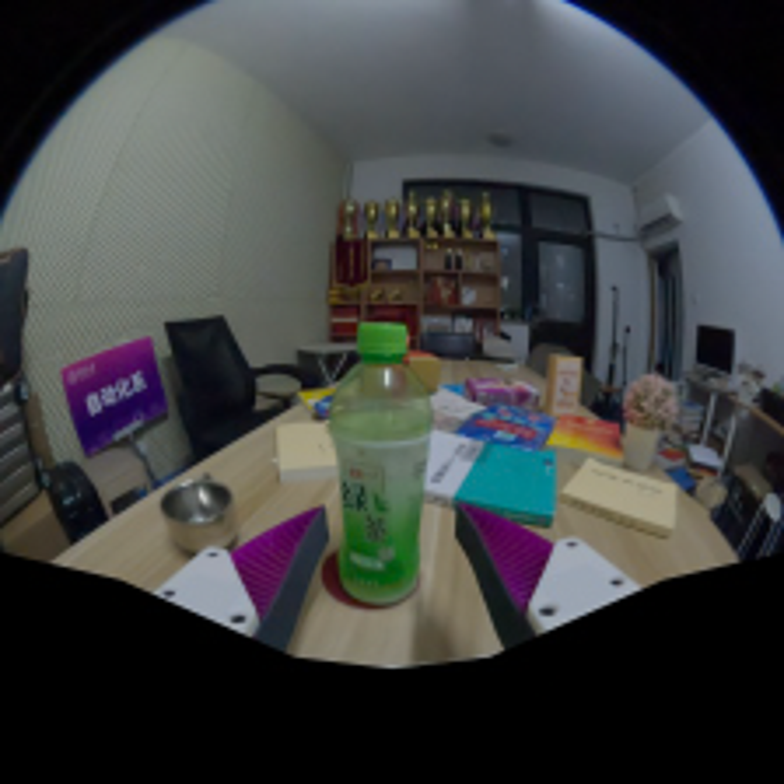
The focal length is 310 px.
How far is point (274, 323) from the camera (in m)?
2.32
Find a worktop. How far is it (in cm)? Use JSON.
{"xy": [274, 505], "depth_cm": 32.6}
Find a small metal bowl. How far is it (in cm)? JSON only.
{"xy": [197, 512], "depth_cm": 24.7}
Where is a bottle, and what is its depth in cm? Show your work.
Position in the image: (383, 463)
Edge pixels: (337, 463), (425, 463)
Size in pixels = 425 - 337 = 88 px
Actual size: about 4.8 cm
Depth = focal length * actual size / size in pixels = 310 * 4.8 / 88 = 16.9 cm
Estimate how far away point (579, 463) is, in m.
0.43
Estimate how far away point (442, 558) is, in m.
0.26
